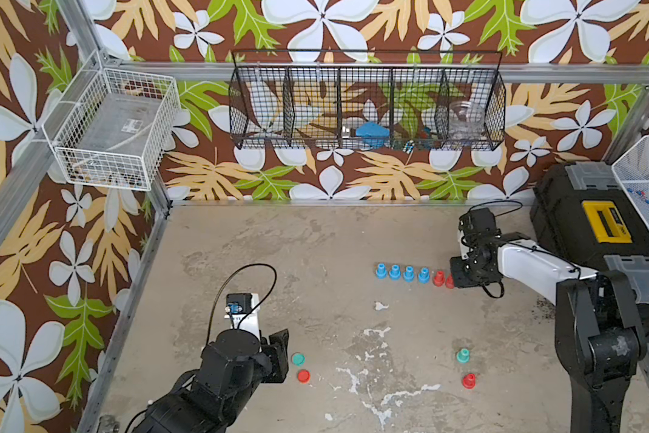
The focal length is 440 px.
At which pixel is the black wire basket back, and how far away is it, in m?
(299, 101), 1.002 m
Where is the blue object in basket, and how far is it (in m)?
(372, 133), 0.964 m
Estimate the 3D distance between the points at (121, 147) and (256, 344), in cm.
50.7
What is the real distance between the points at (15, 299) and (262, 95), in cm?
60.2
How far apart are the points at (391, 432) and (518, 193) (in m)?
0.755
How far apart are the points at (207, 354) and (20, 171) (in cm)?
46.6
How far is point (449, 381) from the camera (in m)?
0.915
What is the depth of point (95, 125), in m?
0.878
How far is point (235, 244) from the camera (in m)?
1.148
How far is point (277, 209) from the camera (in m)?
1.232
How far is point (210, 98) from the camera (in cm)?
101.7
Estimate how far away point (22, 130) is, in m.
0.737
